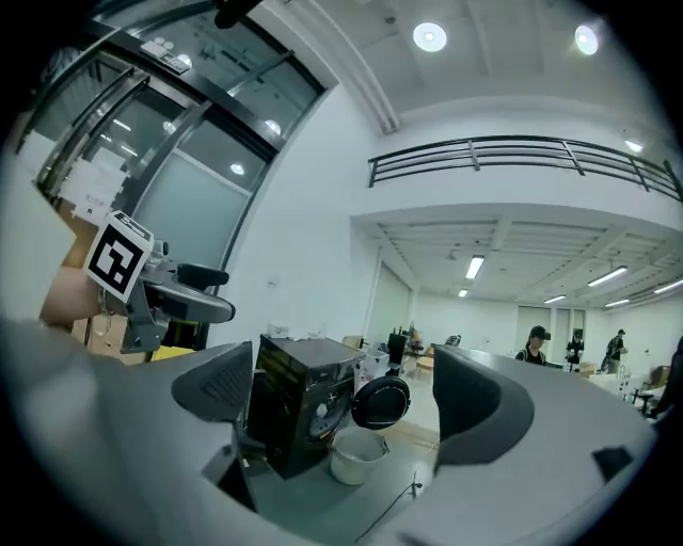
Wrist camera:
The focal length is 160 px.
### From the camera, how far is the machine at pixel (298, 412)?
0.61m

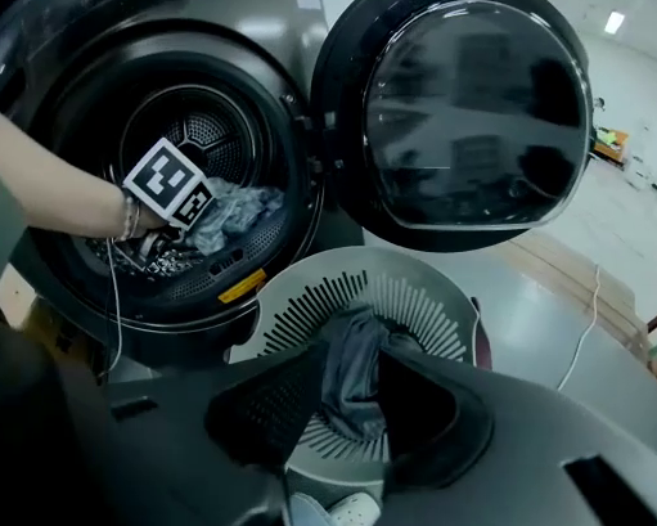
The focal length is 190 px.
### From the camera, how far is the basket at pixel (436, 309)?
0.30m

